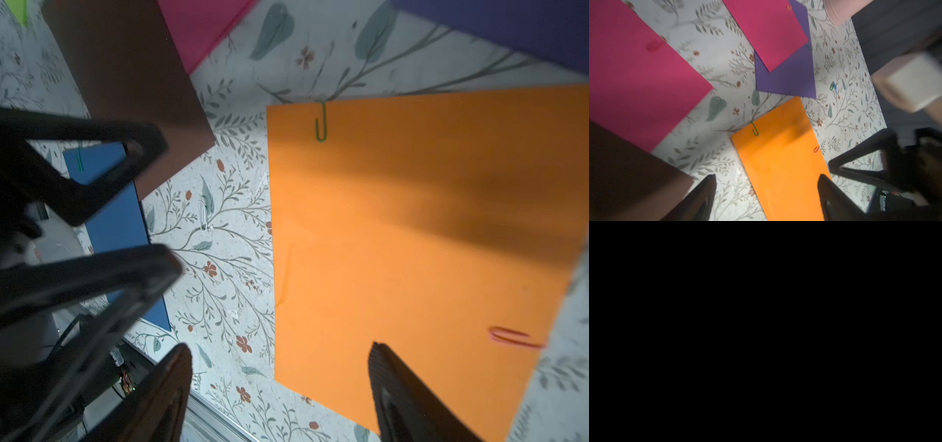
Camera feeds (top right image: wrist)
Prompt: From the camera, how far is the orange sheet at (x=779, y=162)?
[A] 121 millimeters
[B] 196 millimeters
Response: B

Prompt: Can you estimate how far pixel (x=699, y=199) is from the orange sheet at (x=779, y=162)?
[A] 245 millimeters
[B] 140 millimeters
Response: B

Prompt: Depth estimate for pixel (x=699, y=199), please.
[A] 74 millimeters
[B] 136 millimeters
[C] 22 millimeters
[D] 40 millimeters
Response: A

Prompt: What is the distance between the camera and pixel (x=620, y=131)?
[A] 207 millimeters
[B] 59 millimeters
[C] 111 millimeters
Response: C

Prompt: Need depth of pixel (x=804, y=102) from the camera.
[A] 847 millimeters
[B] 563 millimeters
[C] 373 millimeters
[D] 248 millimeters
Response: D

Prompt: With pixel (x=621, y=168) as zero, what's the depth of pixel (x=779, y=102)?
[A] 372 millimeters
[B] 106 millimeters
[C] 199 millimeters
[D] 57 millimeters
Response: B

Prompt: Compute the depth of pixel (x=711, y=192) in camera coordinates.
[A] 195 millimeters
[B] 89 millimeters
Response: B

